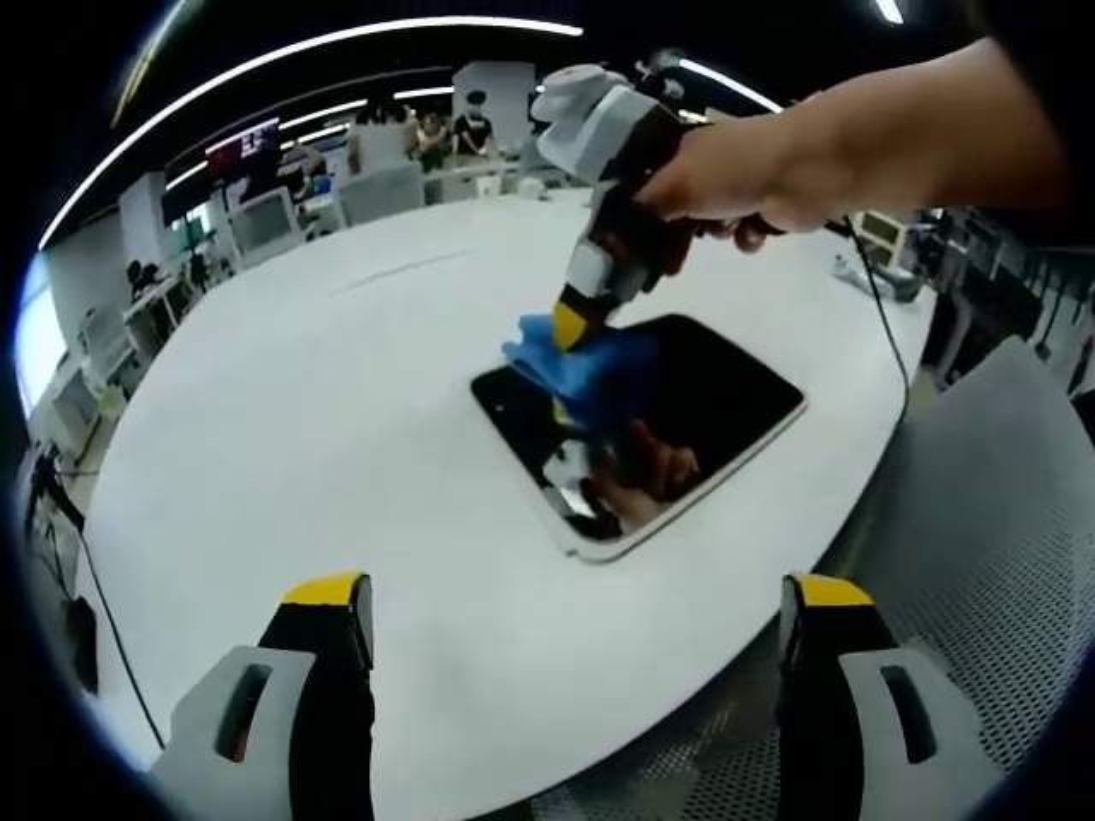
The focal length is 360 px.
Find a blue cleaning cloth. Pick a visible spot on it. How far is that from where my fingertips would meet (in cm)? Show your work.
Where the fingertips would meet: pixel (559, 558), depth ≈ 12.4 cm
Blue cleaning cloth: pixel (603, 380), depth ≈ 23.1 cm
Ahead = object depth − fingertip depth = 23.1 − 12.4 = 10.7 cm
Right of the fingertips ≈ 2.6 cm
Down from the fingertips ≈ -7.5 cm
Total distance = √(ahead² + right² + down²) = √(10.7² + 2.6² + (-7.5)²) = 13.3 cm
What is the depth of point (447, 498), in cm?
19.6
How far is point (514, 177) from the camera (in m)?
2.661
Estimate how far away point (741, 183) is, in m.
0.118
